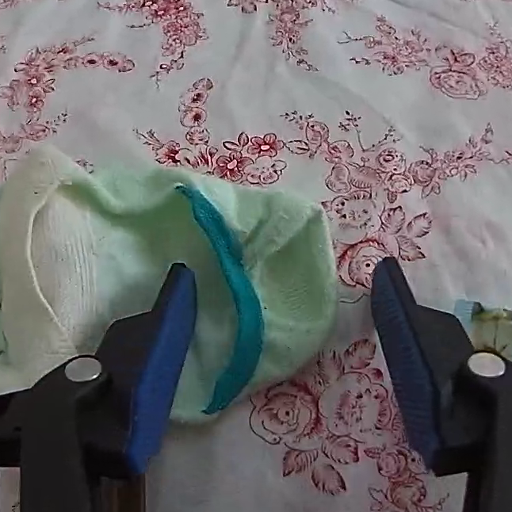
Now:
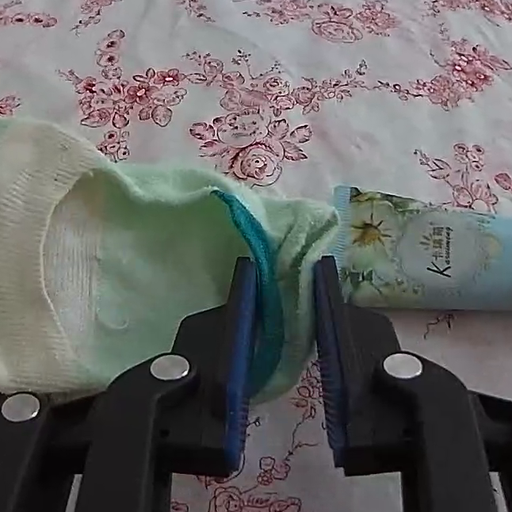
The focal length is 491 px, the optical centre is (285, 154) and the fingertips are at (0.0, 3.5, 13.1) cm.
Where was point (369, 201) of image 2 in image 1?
[493, 320]
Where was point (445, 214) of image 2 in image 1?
out of view
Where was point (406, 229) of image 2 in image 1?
out of view
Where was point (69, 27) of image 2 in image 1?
[148, 73]
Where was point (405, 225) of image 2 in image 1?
out of view
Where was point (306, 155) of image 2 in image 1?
[424, 254]
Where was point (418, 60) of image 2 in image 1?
out of view
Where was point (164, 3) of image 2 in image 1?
[258, 44]
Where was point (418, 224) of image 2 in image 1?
out of view
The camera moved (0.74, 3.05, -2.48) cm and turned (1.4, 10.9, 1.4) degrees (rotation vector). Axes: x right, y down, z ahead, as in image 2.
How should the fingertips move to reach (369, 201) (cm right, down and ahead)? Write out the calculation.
In image 1: (493, 320)
Lens distortion: too large to triangulate
Estimated depth ≈ 14.4 cm
Right of the camera = (x − centre x) × depth / focal length = (369 − 285) × 14.4 / 491 = 2.5 cm
Down from the camera = (y − centre y) × depth / focal length = (201 − 154) × 14.4 / 491 = 1.4 cm
From the fingertips = (right, down, depth) − fingertips = (2.5, 1.4, 14.4) − (0.0, 3.5, 13.1) = (2.5, -2.1, 1.3) cm
Between the fingers? no
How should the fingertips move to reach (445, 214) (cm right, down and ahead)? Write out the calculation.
In image 1: out of view, so can't triangulate
Estimated depth ≈ 13.7 cm
Right of the camera ≈ 4.7 cm
Down from the camera ≈ 1.8 cm
From the fingertips = (right, down, depth) − fingertips = (4.7, 1.8, 13.7) − (0.0, 3.5, 13.1) = (4.7, -1.7, 0.6) cm
Between the fingers? maybe
